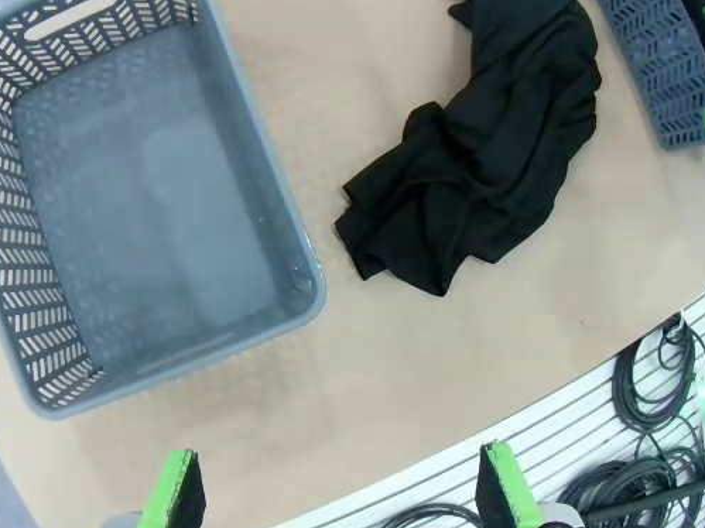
Range to pixel (404, 127)? Answer in centimeters. Leave out the unit.
46.3
Work out whether pixel (656, 520) or pixel (458, 369) is the more distant one.
pixel (656, 520)
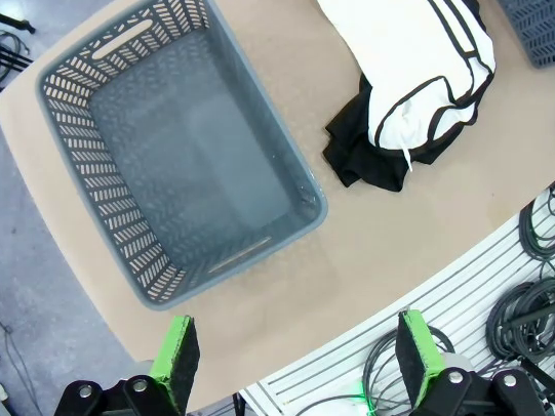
Range to pixel (127, 56)? Answer in centimeters. Leave out the unit.
42.9
Work out whether pixel (436, 39) or pixel (116, 274) is the more distant one.
pixel (116, 274)
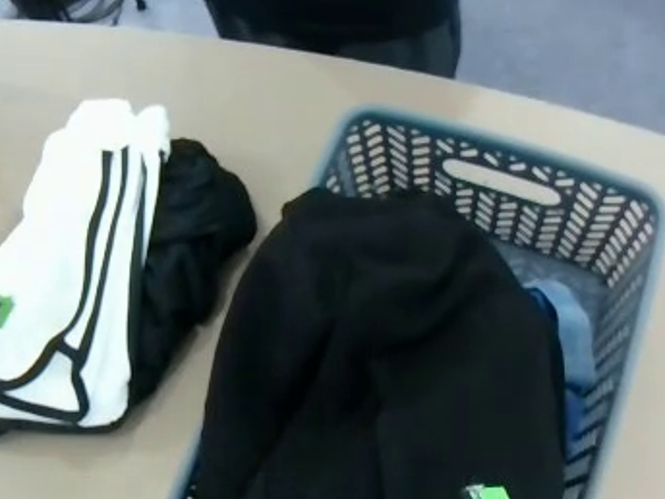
Range to pixel (26, 285)? Answer in centimeters. Leave out the unit.
52.6
Work out whether pixel (281, 120) or pixel (538, 320) is the more distant one.
pixel (281, 120)
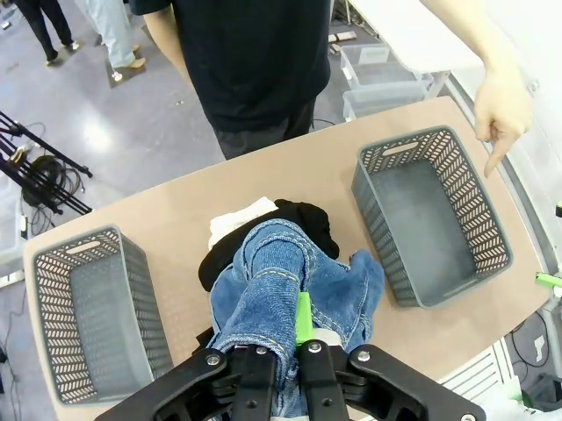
Range to pixel (389, 396)? Answer in centimeters. Leave out the unit.
8.6
Work out whether pixel (307, 208) or pixel (23, 363) is the more distant one.
pixel (23, 363)
